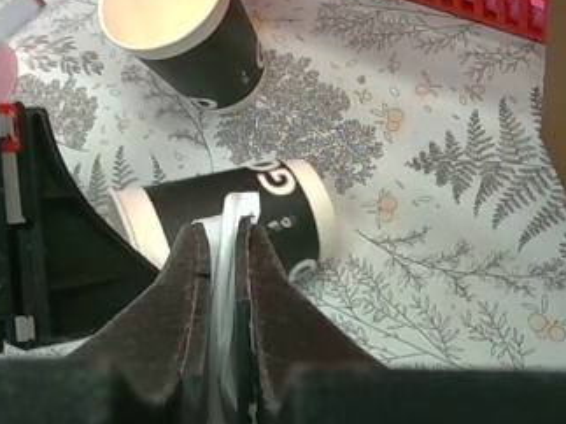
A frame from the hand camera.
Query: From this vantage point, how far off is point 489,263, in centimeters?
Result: Its depth is about 39.3 cm.
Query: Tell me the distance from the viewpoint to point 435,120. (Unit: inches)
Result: Roughly 17.0 in.
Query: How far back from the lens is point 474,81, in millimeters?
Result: It's 433 mm away.
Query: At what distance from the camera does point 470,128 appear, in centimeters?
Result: Looks like 42.3 cm.
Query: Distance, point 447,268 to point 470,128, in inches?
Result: Around 3.5 in, point to point.
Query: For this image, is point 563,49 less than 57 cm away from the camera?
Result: Yes
